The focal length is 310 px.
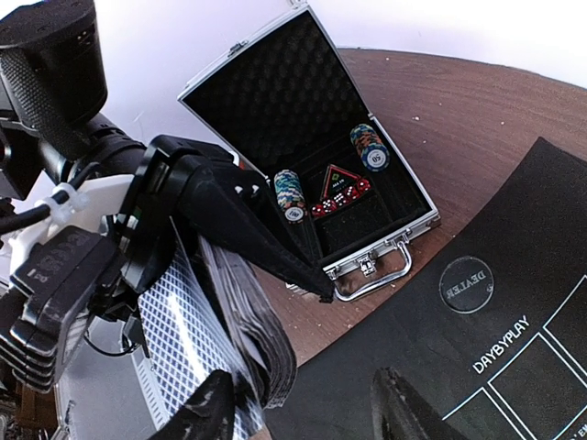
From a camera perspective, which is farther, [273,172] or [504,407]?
[273,172]

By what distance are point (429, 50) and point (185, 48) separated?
515 mm

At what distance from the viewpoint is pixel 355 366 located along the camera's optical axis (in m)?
0.313

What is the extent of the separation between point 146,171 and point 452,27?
22.21 inches

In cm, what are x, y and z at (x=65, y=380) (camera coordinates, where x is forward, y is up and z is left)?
(63.5, -46.9, 66.7)

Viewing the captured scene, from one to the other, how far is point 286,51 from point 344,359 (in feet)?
1.238

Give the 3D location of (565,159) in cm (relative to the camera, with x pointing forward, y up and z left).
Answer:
(26.8, 6.8, -31.6)

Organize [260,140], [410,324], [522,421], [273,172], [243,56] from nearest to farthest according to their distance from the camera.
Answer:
[522,421] < [410,324] < [243,56] < [260,140] < [273,172]

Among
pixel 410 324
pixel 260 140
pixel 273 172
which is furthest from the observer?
pixel 273 172

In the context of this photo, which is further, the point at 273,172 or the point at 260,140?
the point at 273,172

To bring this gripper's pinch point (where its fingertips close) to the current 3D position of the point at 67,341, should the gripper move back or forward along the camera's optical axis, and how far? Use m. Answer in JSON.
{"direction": "back", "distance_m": 0.026}

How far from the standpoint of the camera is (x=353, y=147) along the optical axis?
471 millimetres

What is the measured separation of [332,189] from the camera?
455 mm

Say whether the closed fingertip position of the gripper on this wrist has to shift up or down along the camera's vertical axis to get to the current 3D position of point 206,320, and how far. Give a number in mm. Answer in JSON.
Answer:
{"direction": "up", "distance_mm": 18}

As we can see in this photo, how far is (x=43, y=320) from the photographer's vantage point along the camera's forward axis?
2.17 inches

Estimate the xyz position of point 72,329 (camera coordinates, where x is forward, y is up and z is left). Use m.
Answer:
(0.068, -0.031, 0.063)

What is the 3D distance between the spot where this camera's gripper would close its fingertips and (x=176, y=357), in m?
0.048

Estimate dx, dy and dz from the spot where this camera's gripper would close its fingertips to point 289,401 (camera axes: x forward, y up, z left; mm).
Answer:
(233, -163, 11)

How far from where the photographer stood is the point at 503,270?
0.902 ft

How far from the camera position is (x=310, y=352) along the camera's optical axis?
354mm

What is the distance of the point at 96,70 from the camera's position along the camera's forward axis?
12.1cm

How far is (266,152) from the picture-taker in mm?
481

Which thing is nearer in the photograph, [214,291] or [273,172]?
[214,291]

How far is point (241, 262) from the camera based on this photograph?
4.80 inches

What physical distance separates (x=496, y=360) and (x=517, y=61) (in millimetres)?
456

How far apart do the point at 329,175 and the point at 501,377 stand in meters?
0.358

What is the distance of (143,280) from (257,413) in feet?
0.264
